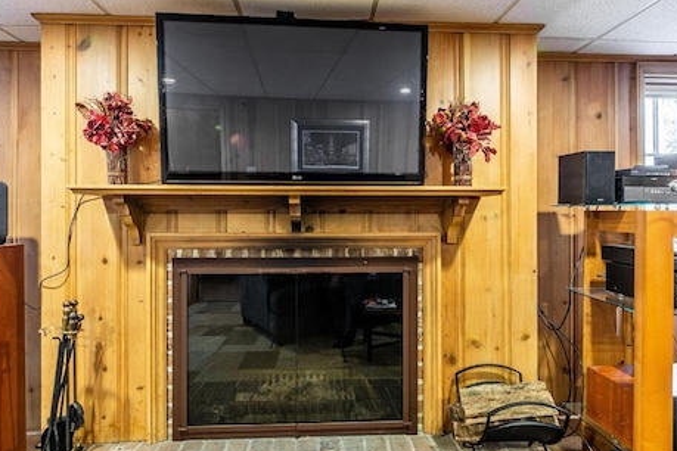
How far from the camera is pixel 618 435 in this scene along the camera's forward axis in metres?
2.04

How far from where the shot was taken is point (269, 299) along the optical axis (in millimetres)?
2534

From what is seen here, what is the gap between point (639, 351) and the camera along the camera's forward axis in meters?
1.83

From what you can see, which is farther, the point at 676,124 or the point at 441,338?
the point at 676,124

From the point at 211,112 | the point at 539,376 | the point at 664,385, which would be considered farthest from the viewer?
the point at 539,376

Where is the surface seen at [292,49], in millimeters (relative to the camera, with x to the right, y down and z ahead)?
(-230, -898, 2245)

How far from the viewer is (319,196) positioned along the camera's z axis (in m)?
2.42

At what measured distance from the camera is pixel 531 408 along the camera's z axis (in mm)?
2227

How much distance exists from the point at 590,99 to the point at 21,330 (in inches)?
146

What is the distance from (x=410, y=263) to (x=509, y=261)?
0.59m

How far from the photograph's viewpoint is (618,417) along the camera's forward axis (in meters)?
2.04

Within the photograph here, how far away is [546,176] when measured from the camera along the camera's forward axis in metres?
2.86

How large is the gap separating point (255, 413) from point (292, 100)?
1.74 m

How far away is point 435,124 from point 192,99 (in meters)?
1.29

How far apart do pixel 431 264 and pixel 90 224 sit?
191cm

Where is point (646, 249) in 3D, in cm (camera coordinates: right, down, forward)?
(128, 10, 178)

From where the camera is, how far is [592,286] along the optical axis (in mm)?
2332

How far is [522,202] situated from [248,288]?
5.44 ft

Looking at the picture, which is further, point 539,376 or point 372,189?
point 539,376

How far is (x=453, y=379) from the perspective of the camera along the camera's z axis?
2556 millimetres

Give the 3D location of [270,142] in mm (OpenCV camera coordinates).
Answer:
(-345, -428, 2273)

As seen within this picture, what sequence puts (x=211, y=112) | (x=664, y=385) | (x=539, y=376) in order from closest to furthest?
(x=664, y=385), (x=211, y=112), (x=539, y=376)
